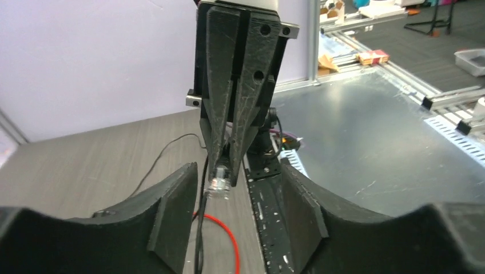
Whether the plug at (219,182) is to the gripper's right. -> No
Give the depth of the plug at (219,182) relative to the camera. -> 0.160 m
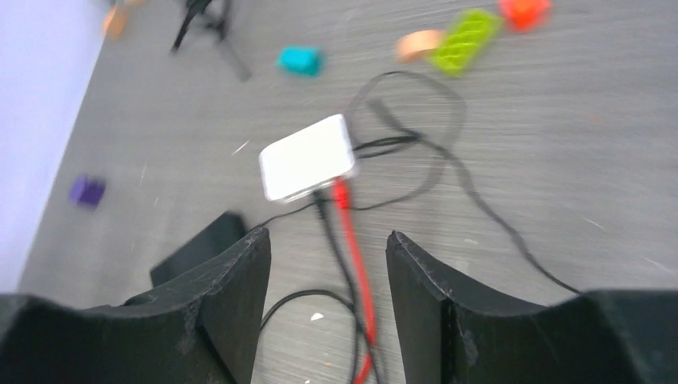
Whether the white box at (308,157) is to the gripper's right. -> No
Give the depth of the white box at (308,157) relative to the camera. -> 0.384 m
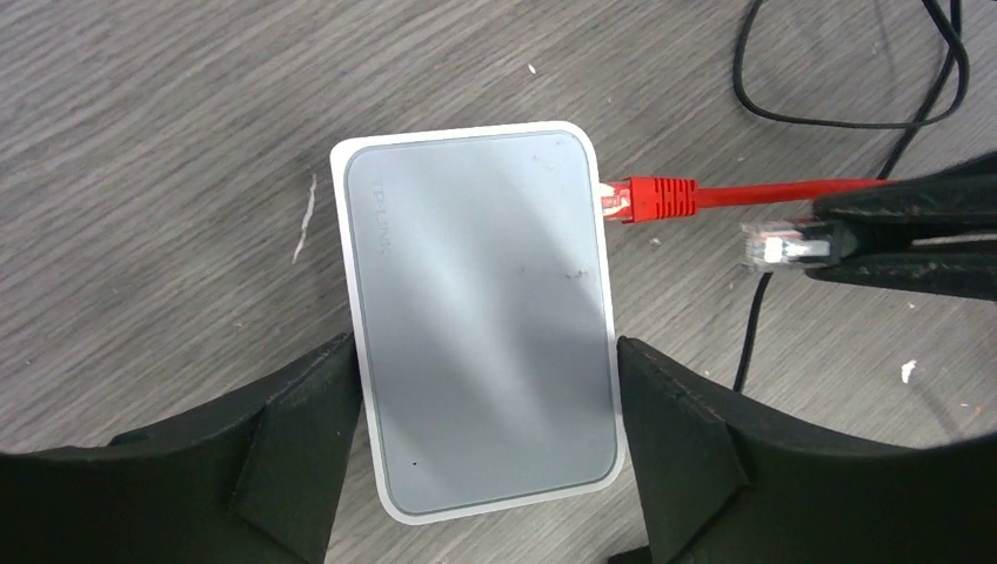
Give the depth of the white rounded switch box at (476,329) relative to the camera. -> 0.135 m
